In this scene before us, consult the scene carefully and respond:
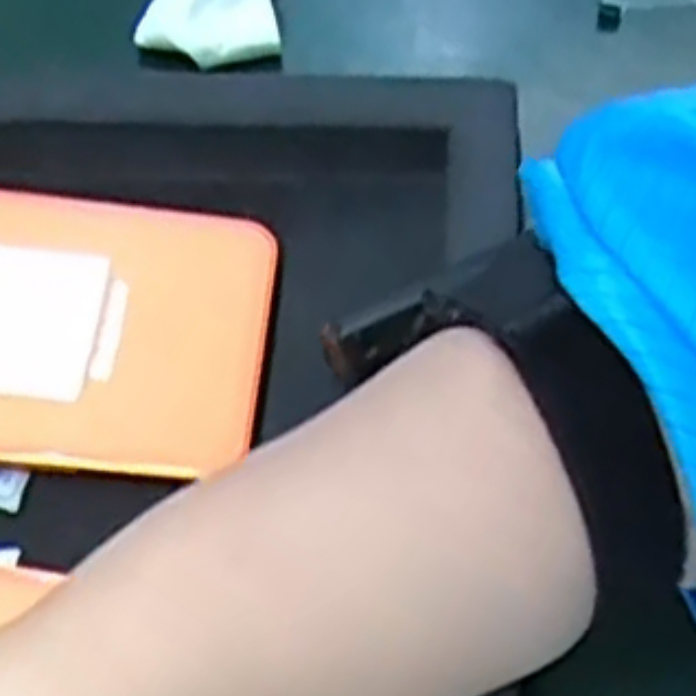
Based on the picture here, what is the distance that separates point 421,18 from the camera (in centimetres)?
45.6

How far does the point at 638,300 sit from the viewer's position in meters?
0.230

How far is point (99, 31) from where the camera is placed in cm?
42.5

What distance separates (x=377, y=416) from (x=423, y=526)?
25 millimetres

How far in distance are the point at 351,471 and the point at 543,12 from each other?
24.2 centimetres

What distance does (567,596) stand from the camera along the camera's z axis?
24.0 cm

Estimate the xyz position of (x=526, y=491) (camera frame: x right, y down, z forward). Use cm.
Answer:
(3.2, 2.5, 23.5)

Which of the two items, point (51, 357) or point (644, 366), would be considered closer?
point (644, 366)

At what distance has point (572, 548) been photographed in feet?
0.778

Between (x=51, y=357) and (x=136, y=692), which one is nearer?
(x=136, y=692)

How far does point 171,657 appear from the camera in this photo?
225mm

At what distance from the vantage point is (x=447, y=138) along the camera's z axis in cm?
36.1

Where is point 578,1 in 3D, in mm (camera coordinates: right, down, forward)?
(74, -112, 424)

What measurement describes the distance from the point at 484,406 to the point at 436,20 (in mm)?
246

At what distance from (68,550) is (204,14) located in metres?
0.170

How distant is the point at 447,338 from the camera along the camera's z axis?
0.256 m

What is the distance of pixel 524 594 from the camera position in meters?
0.234

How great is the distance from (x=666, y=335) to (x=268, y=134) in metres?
0.177

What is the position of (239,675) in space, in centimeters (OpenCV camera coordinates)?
(-1.8, 5.5, 22.8)

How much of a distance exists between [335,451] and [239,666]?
0.041m
